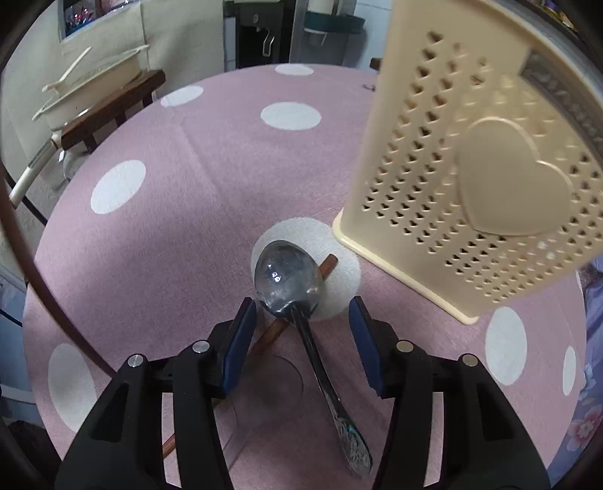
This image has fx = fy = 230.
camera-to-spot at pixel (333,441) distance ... 9 centimeters
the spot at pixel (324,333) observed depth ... 12 centimeters
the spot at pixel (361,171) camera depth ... 11 centimeters
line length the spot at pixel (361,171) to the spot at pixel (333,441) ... 15 centimeters
